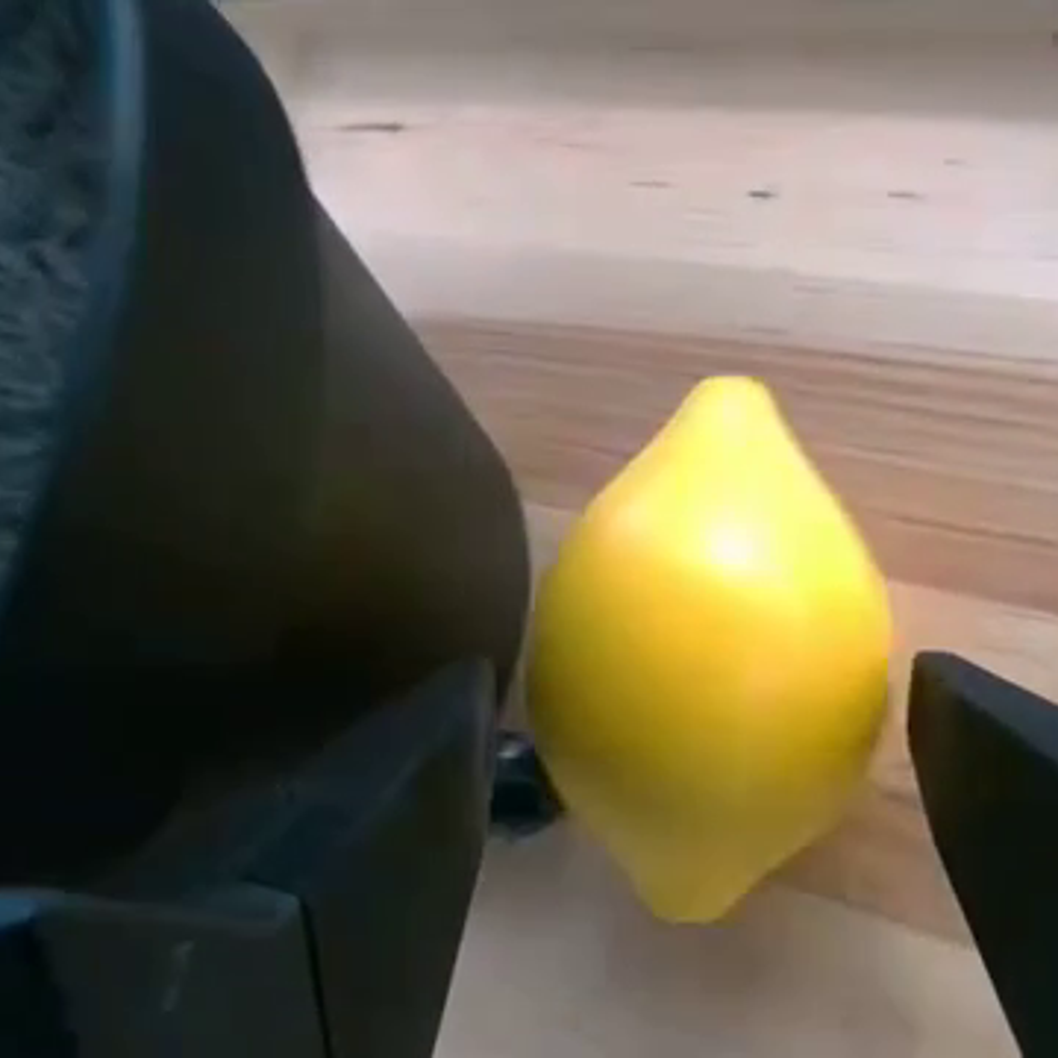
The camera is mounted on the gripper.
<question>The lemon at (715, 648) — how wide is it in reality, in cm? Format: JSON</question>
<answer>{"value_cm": 4.4}</answer>
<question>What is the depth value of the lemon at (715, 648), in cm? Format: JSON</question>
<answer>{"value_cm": 9.7}</answer>
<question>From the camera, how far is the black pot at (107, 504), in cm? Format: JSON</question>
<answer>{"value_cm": 6.5}</answer>
